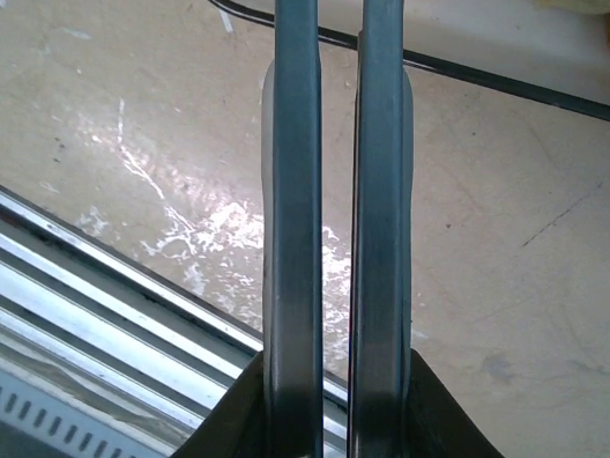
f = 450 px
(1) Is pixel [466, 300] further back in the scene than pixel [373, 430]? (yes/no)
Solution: yes
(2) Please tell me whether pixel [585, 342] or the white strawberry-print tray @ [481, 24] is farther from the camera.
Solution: pixel [585, 342]
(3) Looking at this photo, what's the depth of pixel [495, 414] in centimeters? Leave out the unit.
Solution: 27.6
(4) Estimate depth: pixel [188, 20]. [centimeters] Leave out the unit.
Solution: 22.4
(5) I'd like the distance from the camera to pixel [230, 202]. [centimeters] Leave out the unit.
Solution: 25.2
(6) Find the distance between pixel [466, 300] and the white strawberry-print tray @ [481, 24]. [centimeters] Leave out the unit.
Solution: 14.5
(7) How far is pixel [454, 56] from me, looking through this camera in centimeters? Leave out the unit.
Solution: 21.1
